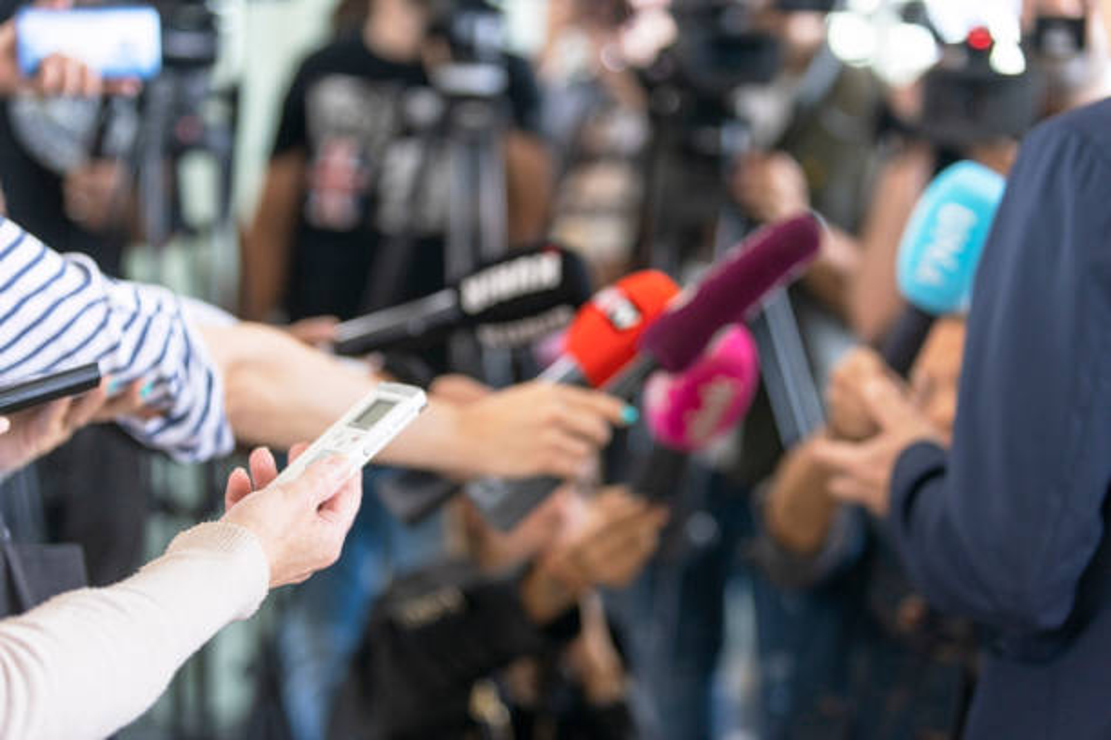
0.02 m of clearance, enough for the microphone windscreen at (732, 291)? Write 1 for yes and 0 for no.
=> 0
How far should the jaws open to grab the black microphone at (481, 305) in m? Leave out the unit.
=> 0.06
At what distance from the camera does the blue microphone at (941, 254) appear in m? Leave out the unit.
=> 1.47
